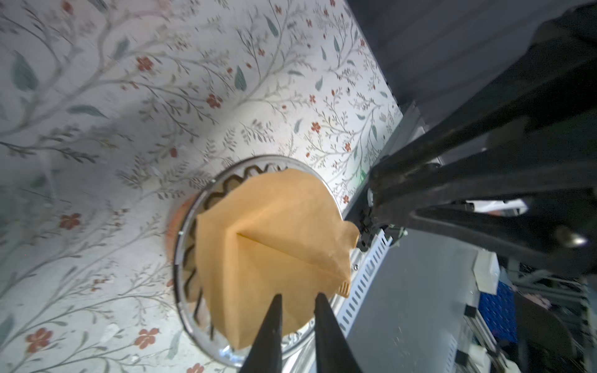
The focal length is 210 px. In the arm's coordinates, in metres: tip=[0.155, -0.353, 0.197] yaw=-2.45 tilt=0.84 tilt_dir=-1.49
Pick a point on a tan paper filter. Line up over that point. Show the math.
Tan paper filter: pixel (276, 240)
Where the gripper would land: (251, 282)
Offset right in the image ~ 0.024 m
Offset up in the image ~ 0.026 m
Image right, in the arm's axes = (cos(yaw), sin(yaw)) = (cos(-2.45), sin(-2.45)) = (-0.770, -0.638)
Image up, in the arm's axes = (-sin(yaw), cos(yaw)) = (0.638, -0.770)
Move = offset right * image right + offset up * image up = 0.024 * (-0.770, -0.638) + 0.026 * (0.638, -0.770) = (-0.002, -0.035) m
New position = tip + move = (0.155, -0.353) + (-0.002, -0.035) = (0.153, -0.388) m
Length of the move = sqrt((-0.002)**2 + (-0.035)**2) = 0.035 m
Lined up before the move (within 0.02 m)? 0.035 >= 0.02, so no
